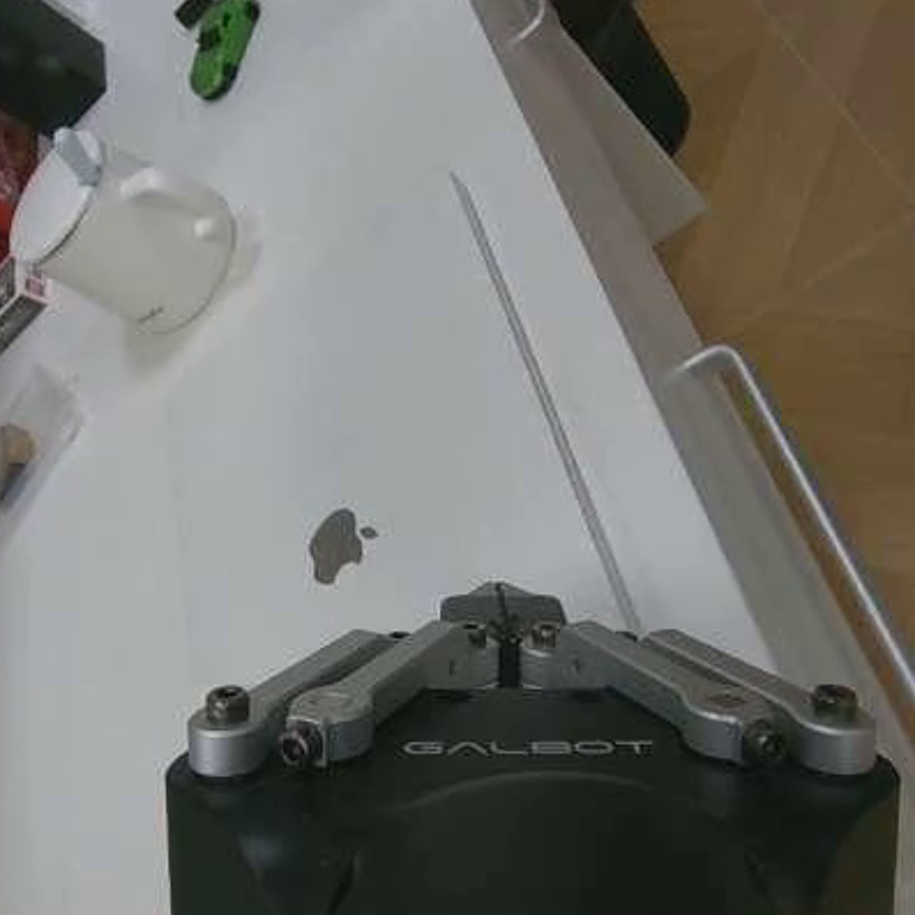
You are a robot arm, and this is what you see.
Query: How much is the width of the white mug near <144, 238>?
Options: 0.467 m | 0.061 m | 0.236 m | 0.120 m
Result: 0.120 m
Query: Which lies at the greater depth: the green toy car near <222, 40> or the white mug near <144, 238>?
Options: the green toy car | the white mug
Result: the green toy car
